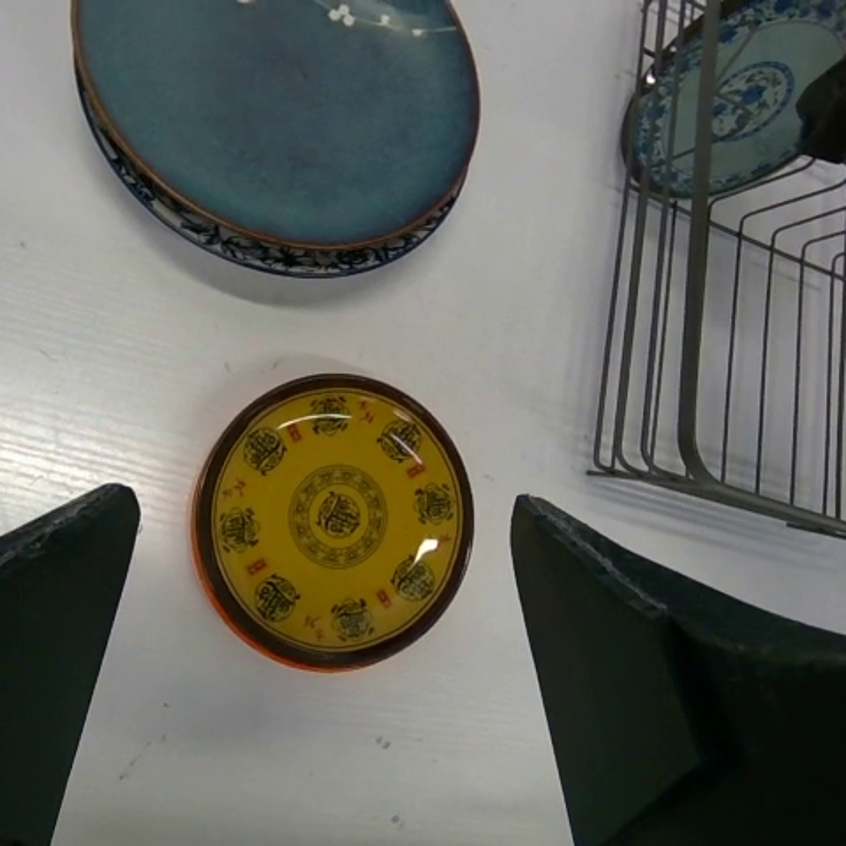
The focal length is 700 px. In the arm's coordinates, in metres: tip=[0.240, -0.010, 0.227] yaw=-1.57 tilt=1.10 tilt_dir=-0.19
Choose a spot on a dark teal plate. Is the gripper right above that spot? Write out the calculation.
Dark teal plate: pixel (279, 113)
Spot straight below the gripper: (195, 534)
Error right in the picture ≈ 0.029 m
Error up in the picture ≈ 0.217 m
Picture right, in the arm's axes = (cos(yaw), sin(yaw)) = (cos(-1.57), sin(-1.57)) = (0.001, -1.000)
Picture up, in the arm's axes = (-sin(yaw), cos(yaw)) = (1.000, 0.001)
Move = error right · picture right + error up · picture up = 0.029 · (0.001, -1.000) + 0.217 · (1.000, 0.001) = (0.217, -0.029) m
Target = tip + move = (0.240, -0.010) + (0.217, -0.029) = (0.457, -0.039) m
Distance to move = √(0.217² + (-0.029)²) = 0.219 m
Lined up (within 0.02 m)? 0.219 ≥ 0.02, so no
